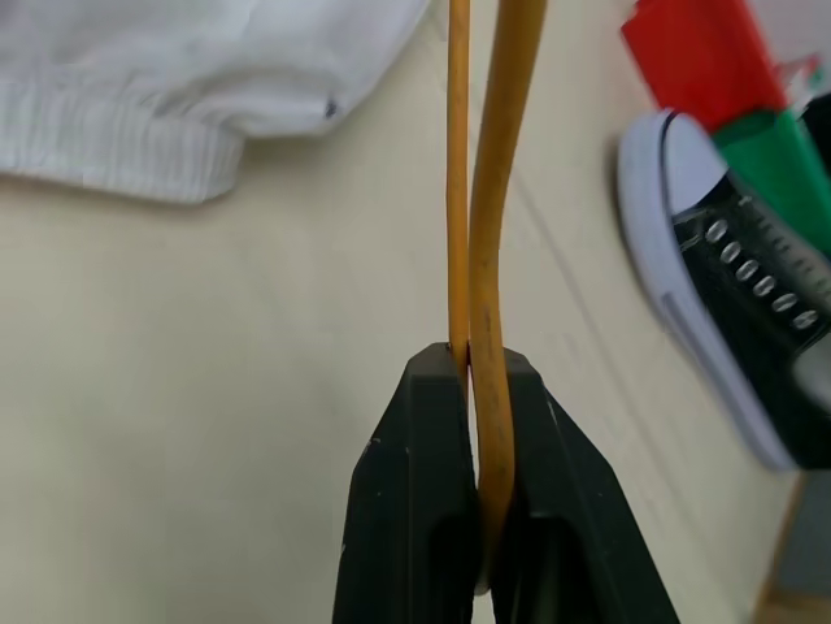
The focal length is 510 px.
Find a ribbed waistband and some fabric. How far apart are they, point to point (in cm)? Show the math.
Ribbed waistband: pixel (61, 135), depth: about 13.9 cm
Fabric: pixel (131, 96), depth: about 14.8 cm
Gap in the image plane: about 2.1 cm
Depth gap = 14.8 - 13.9 = 0.9 cm
Straight-line distance = sqrt(gap in the image plane^2 + depth gap^2) = sqrt(2.1^2 + 0.9^2) = 2.3 cm
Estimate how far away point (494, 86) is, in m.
0.056
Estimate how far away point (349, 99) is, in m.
0.195
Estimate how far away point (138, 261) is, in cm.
14.7
